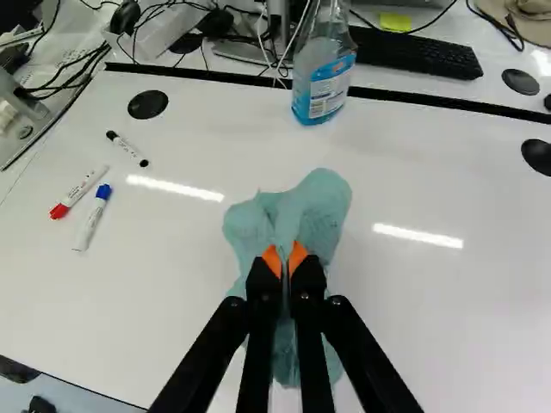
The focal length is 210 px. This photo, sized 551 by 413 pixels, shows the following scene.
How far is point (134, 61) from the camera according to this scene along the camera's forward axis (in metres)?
0.48

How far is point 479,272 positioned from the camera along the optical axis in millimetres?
293

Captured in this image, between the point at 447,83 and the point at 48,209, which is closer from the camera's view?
the point at 48,209

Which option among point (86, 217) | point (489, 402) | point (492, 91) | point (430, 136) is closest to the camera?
point (489, 402)

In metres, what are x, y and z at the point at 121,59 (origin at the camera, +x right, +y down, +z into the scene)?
(-0.398, -0.383, 0.496)

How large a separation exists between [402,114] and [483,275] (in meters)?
0.33

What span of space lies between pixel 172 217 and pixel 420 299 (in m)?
0.39

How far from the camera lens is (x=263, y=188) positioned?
360 millimetres

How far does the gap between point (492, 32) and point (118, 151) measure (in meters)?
0.97

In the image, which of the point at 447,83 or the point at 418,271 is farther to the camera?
the point at 447,83

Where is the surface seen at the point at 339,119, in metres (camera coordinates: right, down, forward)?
(0.117, -0.195, 0.420)

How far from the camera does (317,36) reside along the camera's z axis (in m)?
0.29

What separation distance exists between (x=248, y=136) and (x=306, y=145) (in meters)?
0.12

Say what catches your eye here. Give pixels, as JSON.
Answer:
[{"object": "towel", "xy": [320, 206]}]

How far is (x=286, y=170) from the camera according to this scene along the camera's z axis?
374mm

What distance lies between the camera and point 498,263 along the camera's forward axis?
0.976 feet

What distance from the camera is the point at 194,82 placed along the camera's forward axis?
46.7 cm

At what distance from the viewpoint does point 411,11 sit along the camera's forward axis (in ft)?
1.82
